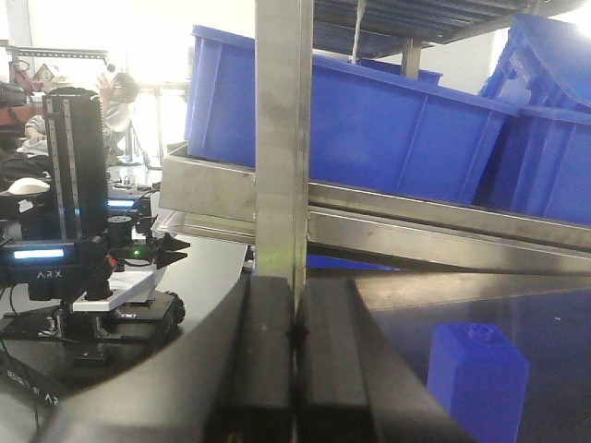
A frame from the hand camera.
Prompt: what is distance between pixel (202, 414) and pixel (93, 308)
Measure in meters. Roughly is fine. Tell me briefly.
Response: distance from pixel (202, 414) to pixel (93, 308) is roughly 1.12 meters

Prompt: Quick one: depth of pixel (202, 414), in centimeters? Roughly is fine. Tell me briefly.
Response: Seen from the camera, pixel (202, 414) lies at a depth of 6 centimeters.

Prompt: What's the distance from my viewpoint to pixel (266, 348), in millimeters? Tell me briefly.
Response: The distance from the camera to pixel (266, 348) is 86 millimeters.

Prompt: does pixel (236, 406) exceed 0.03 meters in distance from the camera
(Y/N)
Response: Y.

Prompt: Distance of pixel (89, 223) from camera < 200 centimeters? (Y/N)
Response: Y.

